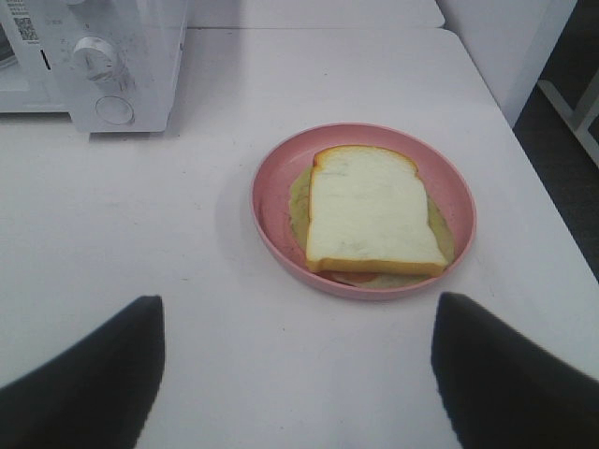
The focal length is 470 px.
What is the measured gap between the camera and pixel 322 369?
1.180 ft

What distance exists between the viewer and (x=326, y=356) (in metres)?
0.37

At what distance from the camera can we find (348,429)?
1.093 feet

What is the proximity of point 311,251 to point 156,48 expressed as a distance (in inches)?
10.22

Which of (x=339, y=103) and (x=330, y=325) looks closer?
(x=330, y=325)

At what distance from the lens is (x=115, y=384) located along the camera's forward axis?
9.0 centimetres

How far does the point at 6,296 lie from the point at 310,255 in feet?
0.84

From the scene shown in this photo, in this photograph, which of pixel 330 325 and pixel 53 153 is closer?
pixel 330 325

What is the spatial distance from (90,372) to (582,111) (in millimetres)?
1882

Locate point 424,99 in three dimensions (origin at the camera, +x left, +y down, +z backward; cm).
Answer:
(-15.8, -13.5, -59.3)

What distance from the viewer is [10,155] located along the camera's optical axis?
0.50 m

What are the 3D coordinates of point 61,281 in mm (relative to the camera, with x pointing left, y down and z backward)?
(203, 64, -403)

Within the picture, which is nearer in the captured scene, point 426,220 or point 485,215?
point 426,220

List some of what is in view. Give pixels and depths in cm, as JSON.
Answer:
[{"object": "round pink plate", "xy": [272, 225], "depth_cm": 44.1}, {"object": "sandwich", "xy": [374, 210], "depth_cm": 39.8}]

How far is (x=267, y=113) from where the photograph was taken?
0.56m

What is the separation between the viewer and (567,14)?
0.50 m

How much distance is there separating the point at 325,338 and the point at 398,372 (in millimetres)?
61

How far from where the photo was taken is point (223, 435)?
0.33m
